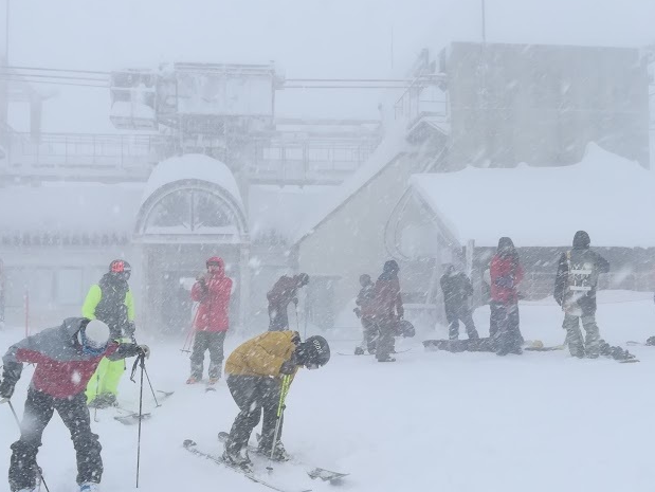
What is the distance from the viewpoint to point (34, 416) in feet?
15.6

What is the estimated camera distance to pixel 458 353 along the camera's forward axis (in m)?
10.7

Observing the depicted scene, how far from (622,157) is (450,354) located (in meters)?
14.8

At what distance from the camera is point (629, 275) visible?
56.7 ft

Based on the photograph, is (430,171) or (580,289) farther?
(430,171)

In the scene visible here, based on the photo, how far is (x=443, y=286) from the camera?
1218 cm

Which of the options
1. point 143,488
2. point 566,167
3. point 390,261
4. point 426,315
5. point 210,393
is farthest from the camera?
point 566,167

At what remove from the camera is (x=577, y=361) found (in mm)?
8988

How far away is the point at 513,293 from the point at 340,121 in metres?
25.4

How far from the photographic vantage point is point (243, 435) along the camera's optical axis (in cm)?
573

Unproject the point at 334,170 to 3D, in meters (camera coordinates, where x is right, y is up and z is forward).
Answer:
(0.33, 3.38, 27.87)

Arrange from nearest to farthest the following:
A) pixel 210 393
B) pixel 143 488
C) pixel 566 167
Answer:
pixel 143 488
pixel 210 393
pixel 566 167

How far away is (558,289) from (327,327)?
1249 centimetres

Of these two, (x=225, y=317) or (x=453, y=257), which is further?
(x=453, y=257)

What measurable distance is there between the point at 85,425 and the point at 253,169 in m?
21.5

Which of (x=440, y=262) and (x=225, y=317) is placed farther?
(x=440, y=262)

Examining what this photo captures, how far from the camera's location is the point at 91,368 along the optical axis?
4863 mm

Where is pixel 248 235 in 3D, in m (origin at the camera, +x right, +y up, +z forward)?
(-2.49, 0.33, 19.32)

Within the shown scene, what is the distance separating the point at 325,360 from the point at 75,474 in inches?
102

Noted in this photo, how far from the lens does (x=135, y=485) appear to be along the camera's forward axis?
5.42 metres

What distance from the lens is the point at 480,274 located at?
16165mm

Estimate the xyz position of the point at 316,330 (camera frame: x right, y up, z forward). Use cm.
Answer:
(-36, -285, 2070)

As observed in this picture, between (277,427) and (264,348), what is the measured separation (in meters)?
0.75
